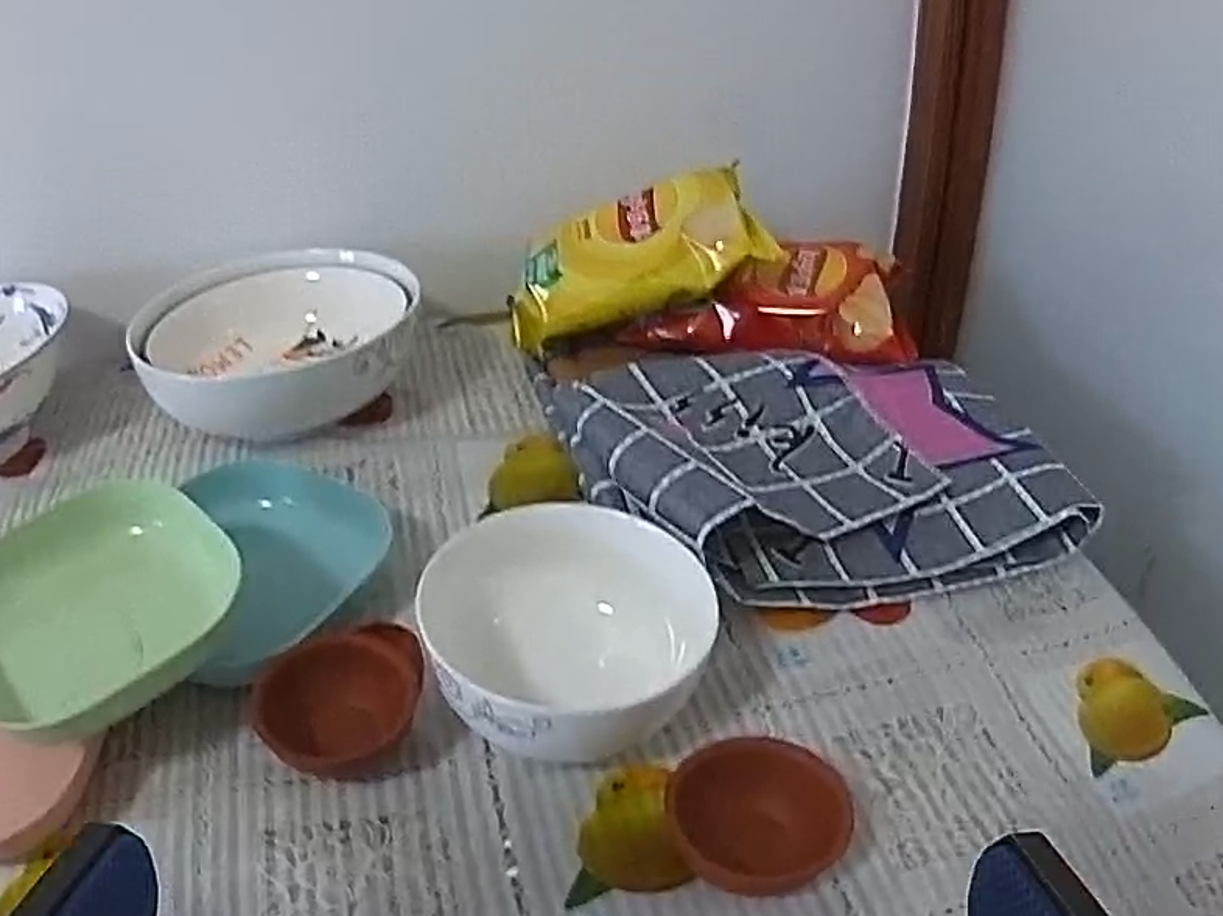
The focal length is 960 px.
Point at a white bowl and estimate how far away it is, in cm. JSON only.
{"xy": [565, 629], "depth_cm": 43.4}
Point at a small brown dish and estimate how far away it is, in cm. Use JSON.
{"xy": [764, 811], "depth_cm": 36.4}
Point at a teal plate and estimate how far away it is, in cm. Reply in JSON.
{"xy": [315, 537], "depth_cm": 50.1}
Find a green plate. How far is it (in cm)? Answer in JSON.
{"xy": [91, 607], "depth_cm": 41.6}
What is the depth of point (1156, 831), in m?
0.354
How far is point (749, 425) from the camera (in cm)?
52.7
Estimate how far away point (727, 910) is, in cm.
34.1
